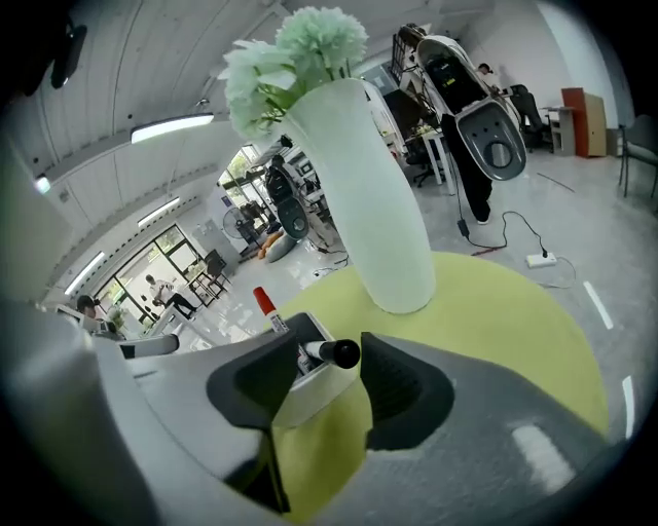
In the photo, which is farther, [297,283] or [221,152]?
[221,152]

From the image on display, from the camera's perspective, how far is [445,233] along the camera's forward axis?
1.123 m

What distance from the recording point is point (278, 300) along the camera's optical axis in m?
1.744

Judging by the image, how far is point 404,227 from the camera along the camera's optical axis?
0.135m

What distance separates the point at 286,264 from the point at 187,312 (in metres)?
4.204

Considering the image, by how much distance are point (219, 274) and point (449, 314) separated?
4.112m

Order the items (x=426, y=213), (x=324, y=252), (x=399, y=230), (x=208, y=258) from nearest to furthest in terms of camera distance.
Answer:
1. (x=399, y=230)
2. (x=426, y=213)
3. (x=324, y=252)
4. (x=208, y=258)

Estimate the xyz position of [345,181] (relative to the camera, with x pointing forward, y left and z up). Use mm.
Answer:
(124, -14, 68)

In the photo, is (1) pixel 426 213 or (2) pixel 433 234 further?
(1) pixel 426 213

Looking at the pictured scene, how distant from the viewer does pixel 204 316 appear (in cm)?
297.1

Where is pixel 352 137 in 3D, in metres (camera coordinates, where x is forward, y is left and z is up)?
(0.105, -0.018, 0.099)

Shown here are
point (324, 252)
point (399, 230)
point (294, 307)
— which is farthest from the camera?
point (324, 252)

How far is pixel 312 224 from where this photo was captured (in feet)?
6.485

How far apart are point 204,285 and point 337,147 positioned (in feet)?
15.767

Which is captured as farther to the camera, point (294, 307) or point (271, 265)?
point (271, 265)

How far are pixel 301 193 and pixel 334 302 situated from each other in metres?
1.657

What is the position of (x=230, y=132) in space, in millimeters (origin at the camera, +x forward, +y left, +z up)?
(2411, 2085, 2727)

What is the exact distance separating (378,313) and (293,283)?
175.0 cm

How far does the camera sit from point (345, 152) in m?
0.111

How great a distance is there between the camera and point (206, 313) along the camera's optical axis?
3.027m

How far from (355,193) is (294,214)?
1503 millimetres

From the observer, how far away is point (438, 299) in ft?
0.524

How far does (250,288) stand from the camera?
261.7 centimetres
